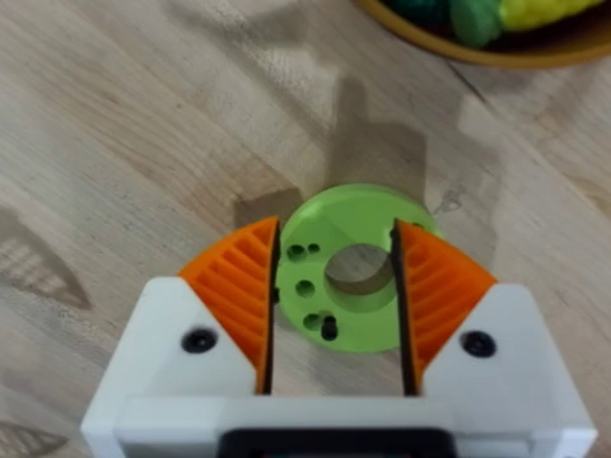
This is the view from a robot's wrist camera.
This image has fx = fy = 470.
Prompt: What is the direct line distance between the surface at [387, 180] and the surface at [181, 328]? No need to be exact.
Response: around 13 centimeters

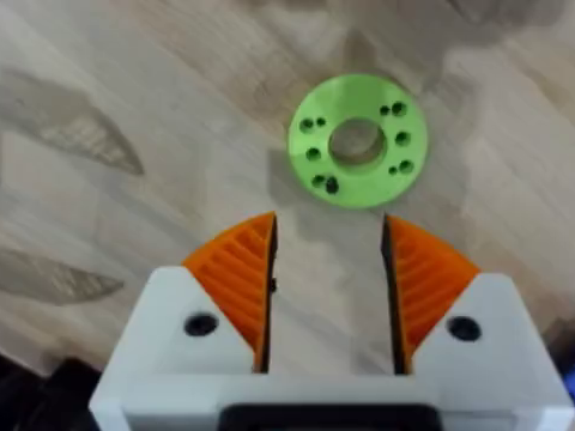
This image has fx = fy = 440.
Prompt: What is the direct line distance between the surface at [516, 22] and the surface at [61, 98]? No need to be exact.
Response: around 29 centimeters

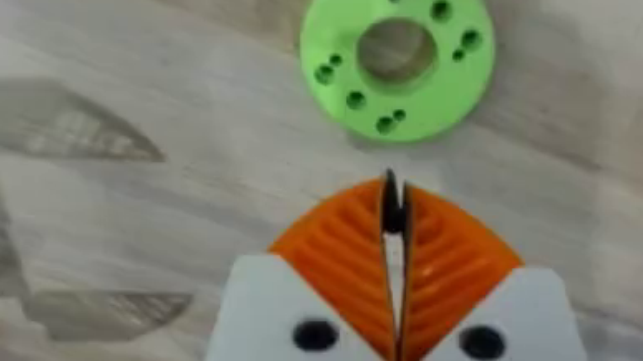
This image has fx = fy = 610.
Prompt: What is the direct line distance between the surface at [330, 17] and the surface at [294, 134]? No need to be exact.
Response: around 8 centimeters

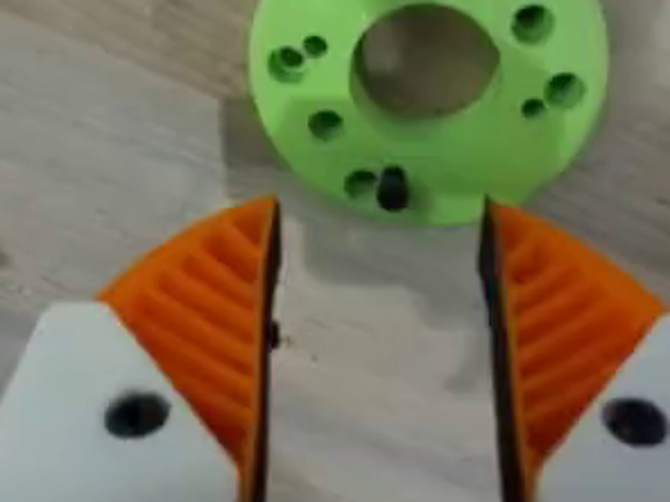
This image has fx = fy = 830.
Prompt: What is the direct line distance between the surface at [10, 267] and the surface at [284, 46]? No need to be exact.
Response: around 12 centimeters

